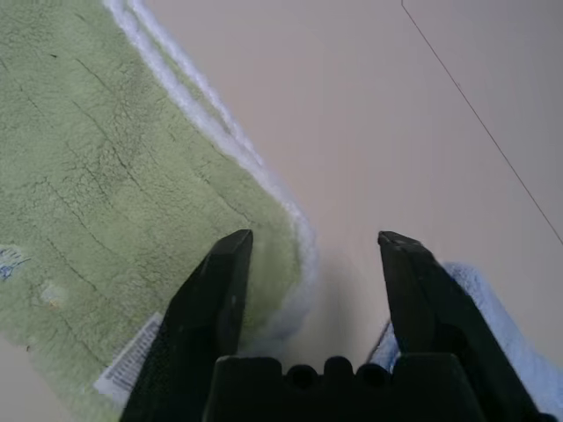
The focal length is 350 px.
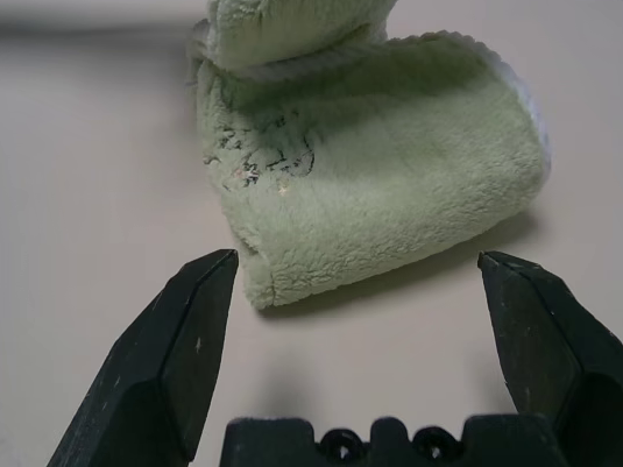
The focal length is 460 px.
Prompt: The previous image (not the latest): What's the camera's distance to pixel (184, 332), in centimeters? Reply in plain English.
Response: Depth: 7.4 centimeters.

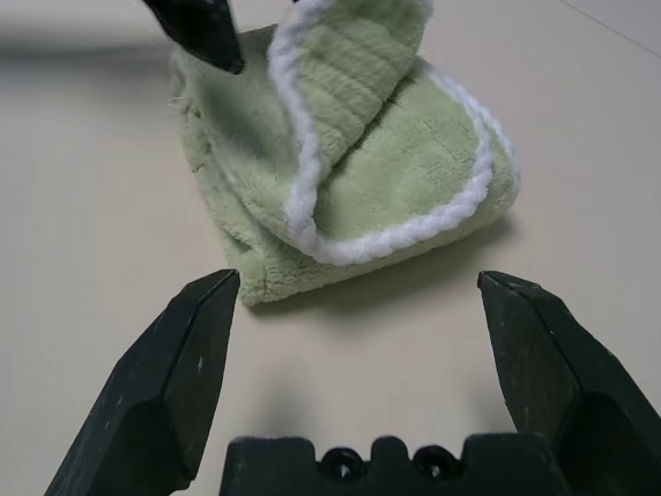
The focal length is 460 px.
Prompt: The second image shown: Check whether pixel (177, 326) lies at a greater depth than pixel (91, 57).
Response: no

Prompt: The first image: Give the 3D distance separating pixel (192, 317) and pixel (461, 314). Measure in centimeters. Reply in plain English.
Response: Looks like 6.1 centimeters.

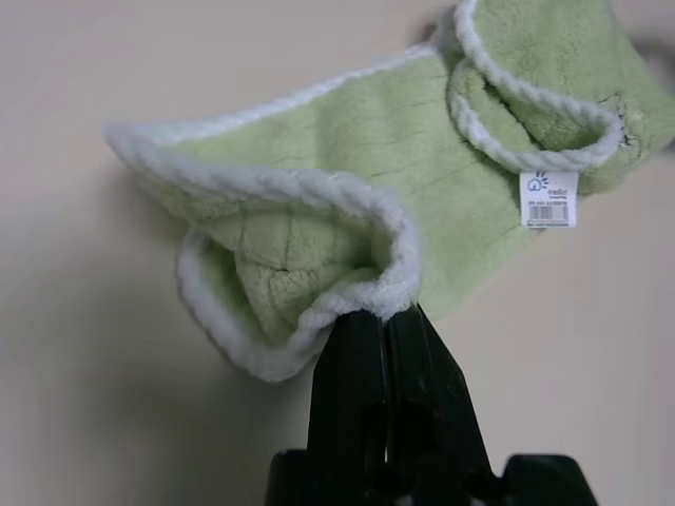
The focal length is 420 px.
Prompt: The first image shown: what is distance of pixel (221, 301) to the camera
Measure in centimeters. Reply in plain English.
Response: Looks like 8.2 centimeters.

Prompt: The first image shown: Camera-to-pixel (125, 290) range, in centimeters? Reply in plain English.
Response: I'd say 12.7 centimeters.

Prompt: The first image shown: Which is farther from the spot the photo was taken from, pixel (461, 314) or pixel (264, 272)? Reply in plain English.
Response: Pixel (264, 272) is further.

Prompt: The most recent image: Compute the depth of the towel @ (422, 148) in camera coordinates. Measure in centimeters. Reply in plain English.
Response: Approximately 15.4 centimeters.

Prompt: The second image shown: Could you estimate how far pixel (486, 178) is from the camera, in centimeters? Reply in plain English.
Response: It's roughly 15.7 centimeters from the lens.

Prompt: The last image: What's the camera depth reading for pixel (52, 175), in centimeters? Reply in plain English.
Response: Maybe 14.2 centimeters.

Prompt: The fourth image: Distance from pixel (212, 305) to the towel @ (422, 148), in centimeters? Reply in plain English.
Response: Roughly 9.3 centimeters in a straight line.

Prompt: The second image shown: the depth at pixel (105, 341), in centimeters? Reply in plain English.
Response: Roughly 14.7 centimeters.

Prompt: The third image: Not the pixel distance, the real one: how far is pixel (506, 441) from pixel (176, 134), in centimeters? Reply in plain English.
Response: The distance is about 19.3 centimeters.

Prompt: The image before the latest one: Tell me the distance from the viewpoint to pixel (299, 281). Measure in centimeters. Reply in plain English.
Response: 15.9 centimeters, roughly.

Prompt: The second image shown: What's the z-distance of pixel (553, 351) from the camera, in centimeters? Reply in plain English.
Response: About 8.1 centimeters.

